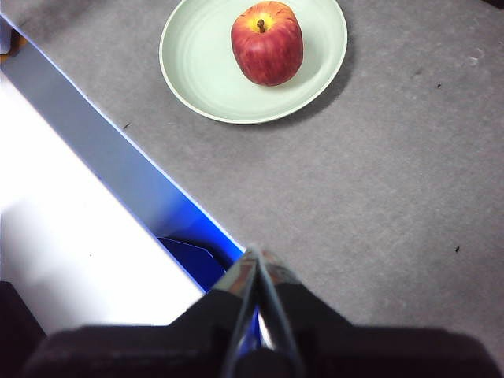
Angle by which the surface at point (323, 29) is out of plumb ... 52 degrees
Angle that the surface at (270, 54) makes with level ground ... 59 degrees
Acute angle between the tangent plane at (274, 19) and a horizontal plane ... 10 degrees
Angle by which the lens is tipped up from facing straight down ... 19 degrees
